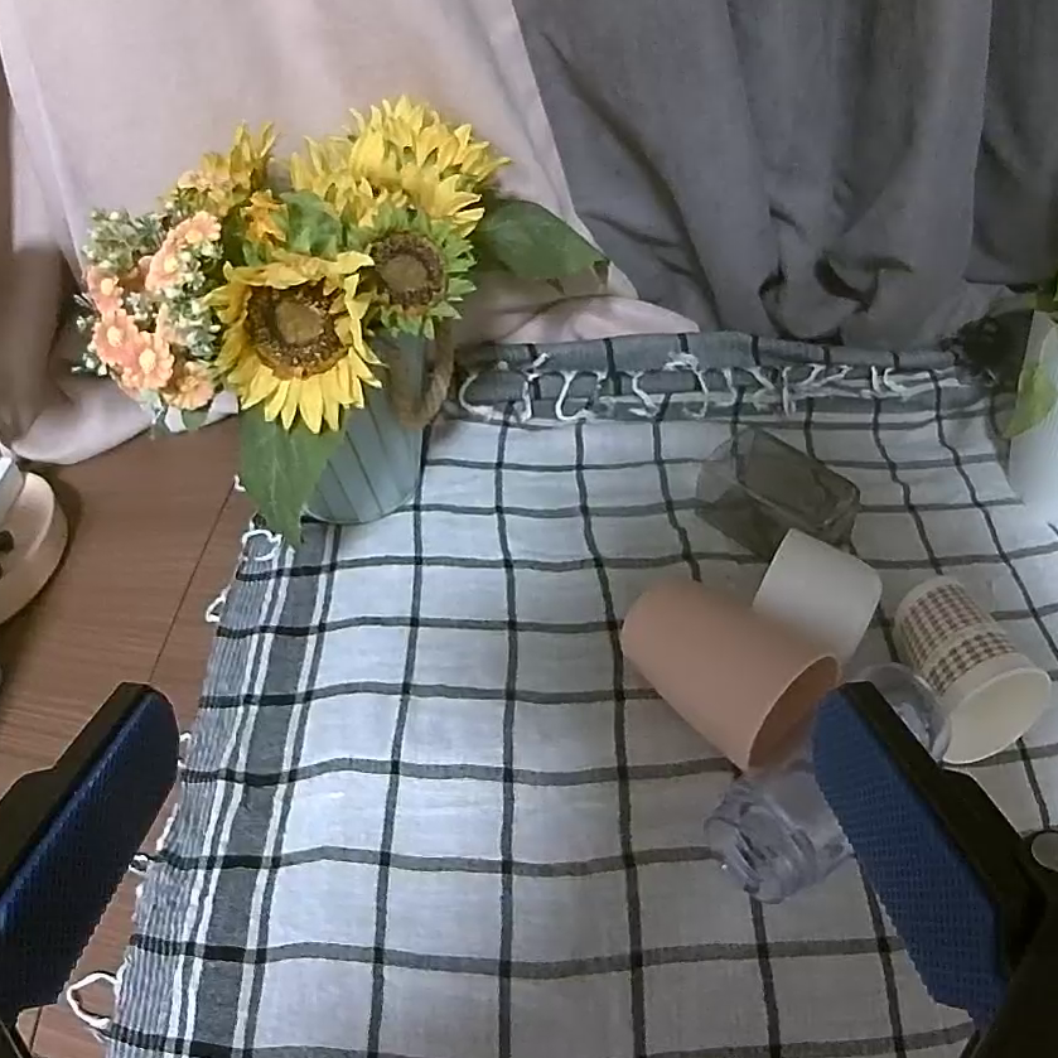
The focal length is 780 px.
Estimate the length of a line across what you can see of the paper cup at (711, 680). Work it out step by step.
Actual size ~ 6.4 cm
Opposite edges: (686, 720), (755, 612)
Size in pixels = sqrt((755 - 686)**2 + (720 - 612)**2) = 128 px
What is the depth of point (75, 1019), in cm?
27.8
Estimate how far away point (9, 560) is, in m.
0.509
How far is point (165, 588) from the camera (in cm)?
52.5
